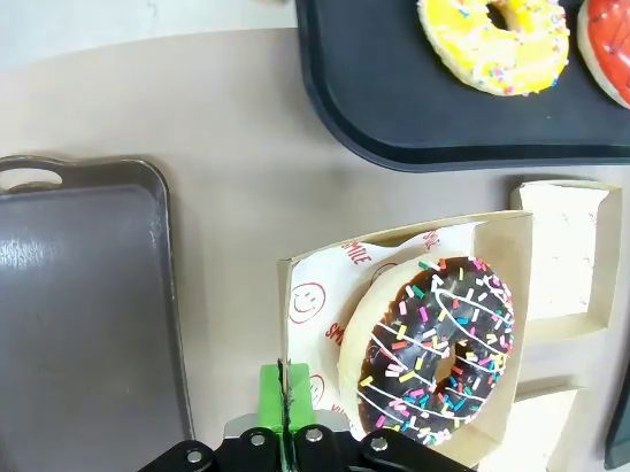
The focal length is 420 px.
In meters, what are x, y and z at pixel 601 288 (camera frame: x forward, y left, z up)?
(0.363, -0.303, -0.052)

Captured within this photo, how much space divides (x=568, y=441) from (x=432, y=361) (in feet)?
1.301

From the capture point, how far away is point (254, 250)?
33.1 cm

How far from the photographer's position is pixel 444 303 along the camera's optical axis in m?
0.153

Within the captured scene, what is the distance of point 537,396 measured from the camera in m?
0.367

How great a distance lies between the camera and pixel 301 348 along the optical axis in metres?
0.150

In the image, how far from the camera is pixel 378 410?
152mm

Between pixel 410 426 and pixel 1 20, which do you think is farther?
pixel 1 20

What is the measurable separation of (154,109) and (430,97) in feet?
0.727

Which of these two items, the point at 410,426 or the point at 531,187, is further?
the point at 531,187

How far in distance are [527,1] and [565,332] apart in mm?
313

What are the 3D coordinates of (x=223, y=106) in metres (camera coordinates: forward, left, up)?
(0.313, 0.072, 0.103)

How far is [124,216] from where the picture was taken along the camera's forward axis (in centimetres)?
31.7

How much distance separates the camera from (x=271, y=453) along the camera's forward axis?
90 millimetres

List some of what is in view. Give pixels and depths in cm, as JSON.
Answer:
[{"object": "tilted cardboard box", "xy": [315, 306], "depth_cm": 14.8}, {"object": "sprinkled chocolate donut", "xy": [437, 351], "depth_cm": 15.4}]

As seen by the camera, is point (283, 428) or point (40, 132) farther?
point (40, 132)

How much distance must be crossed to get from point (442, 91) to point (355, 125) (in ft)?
0.255

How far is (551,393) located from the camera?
14.50 inches
